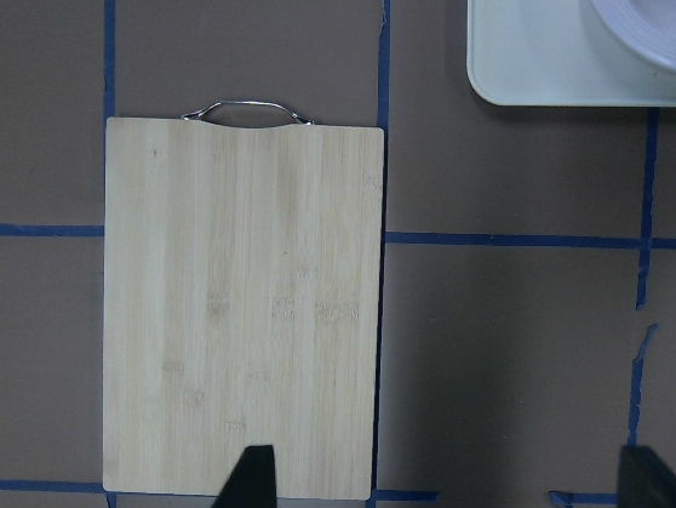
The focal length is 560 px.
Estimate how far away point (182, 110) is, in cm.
49.7
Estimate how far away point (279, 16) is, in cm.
49.2
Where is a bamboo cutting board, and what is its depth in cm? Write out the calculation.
Location: (244, 230)
Edges: (104, 304), (377, 313)
Span in pixels = √((377 - 104)² + (313 - 304)²) = 273 px
Actual span ≈ 24.2 cm
Depth = focal length · actual span / span in pixels = 560 · 24.2 / 273 = 49.6 cm
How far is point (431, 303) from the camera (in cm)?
50.9
